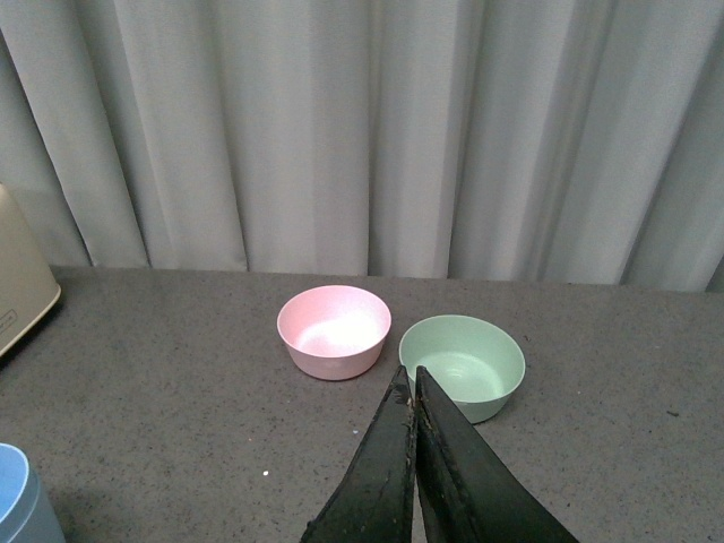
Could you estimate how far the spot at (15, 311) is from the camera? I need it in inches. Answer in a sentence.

Along the camera's viewing axis, the spot at (15, 311) is 19.2 inches out.

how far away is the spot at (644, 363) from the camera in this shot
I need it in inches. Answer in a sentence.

Measured from the camera, the spot at (644, 363) is 19.1 inches away.

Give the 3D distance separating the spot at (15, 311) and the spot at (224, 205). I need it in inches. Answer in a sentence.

The distance separating the spot at (15, 311) and the spot at (224, 205) is roughly 10.1 inches.

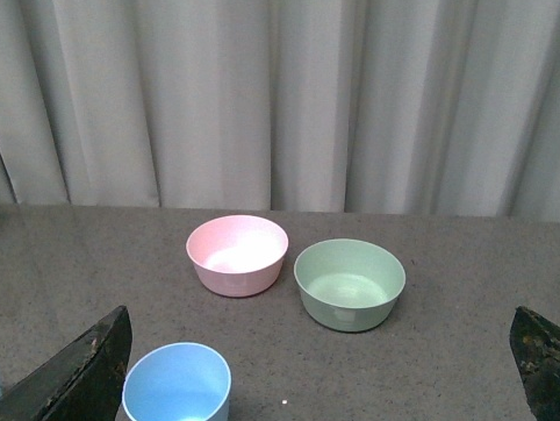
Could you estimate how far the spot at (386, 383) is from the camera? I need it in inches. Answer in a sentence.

Along the camera's viewing axis, the spot at (386, 383) is 16.8 inches out.

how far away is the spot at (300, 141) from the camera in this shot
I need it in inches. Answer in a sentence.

Measured from the camera, the spot at (300, 141) is 26.2 inches away.

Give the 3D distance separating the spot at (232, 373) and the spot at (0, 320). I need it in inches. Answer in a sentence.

The distance separating the spot at (232, 373) and the spot at (0, 320) is roughly 10.6 inches.

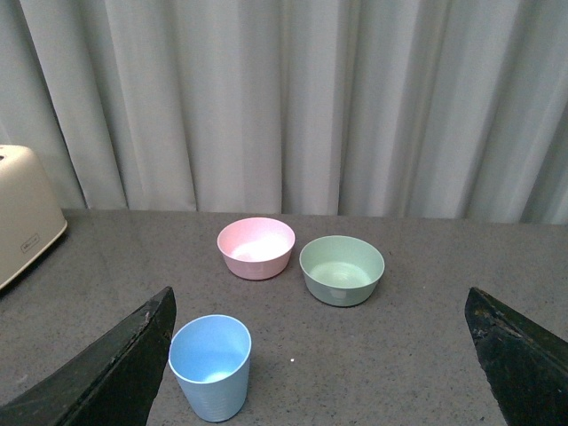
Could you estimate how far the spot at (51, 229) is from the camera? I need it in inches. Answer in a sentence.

Along the camera's viewing axis, the spot at (51, 229) is 23.1 inches out.

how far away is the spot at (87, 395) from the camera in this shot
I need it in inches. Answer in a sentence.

Measured from the camera, the spot at (87, 395) is 2.5 inches away.

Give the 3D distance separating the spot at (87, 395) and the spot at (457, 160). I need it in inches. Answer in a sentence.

The distance separating the spot at (87, 395) and the spot at (457, 160) is roughly 27.5 inches.

